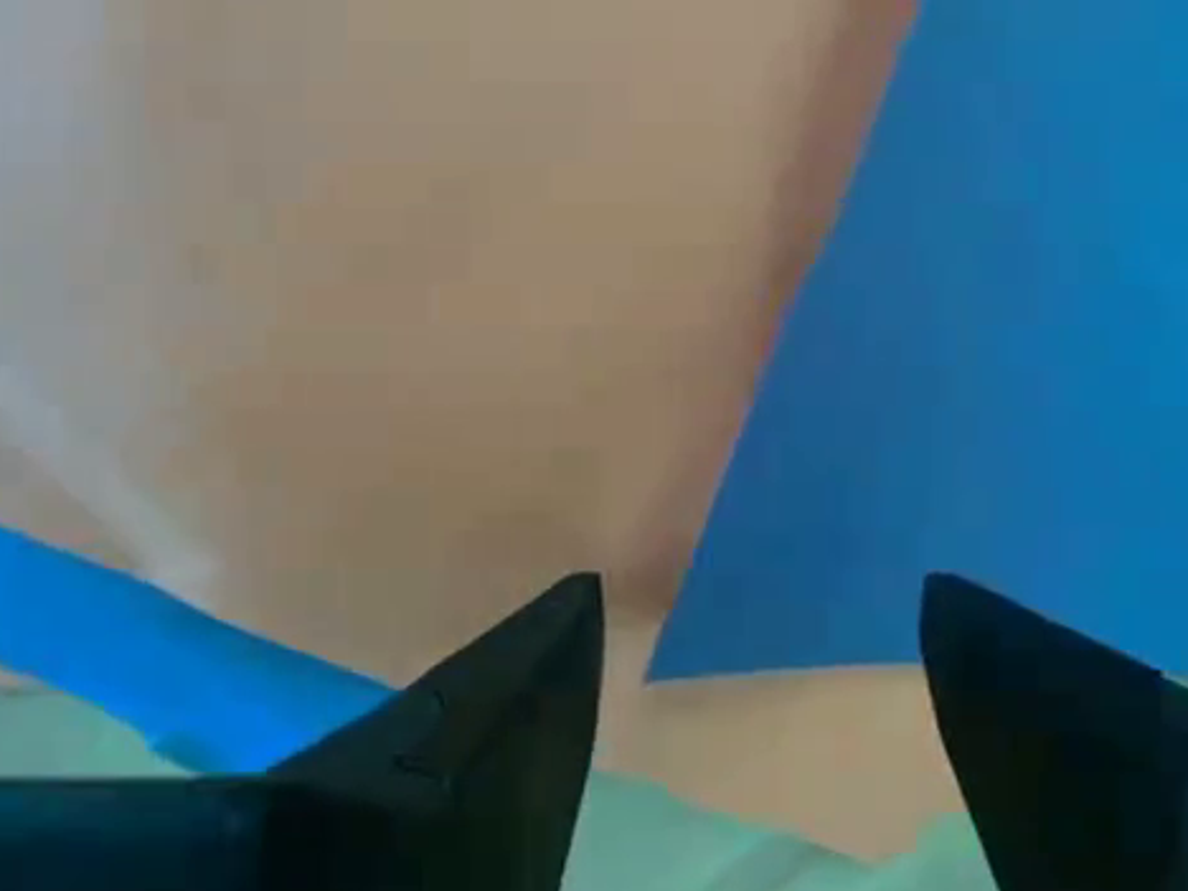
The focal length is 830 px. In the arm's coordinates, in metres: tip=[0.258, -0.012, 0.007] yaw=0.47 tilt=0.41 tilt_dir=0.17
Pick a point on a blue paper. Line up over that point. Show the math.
Blue paper: pixel (229, 699)
Going straight down, the gripper lands at: (693, 532)
Gap right in the picture ≈ -0.068 m
Gap up in the picture ≈ -0.012 m
Picture right, in the arm's axes = (cos(yaw), sin(yaw)) = (cos(0.47), sin(0.47)) = (0.892, 0.453)
Picture up, in the arm's axes = (-sin(yaw), cos(yaw)) = (-0.453, 0.892)
Move = gap right × picture right + gap up × picture up = -0.068 × (0.892, 0.453) + (-0.012) × (-0.453, 0.892) = (-0.055, -0.042) m
Target = tip + move = (0.258, -0.012) + (-0.055, -0.042) = (0.203, -0.054) m
Distance to move = √((-0.055)² + (-0.042)²) = 0.069 m
Lined up before moving (within 0.02 m)? 0.069 ≥ 0.02, so no
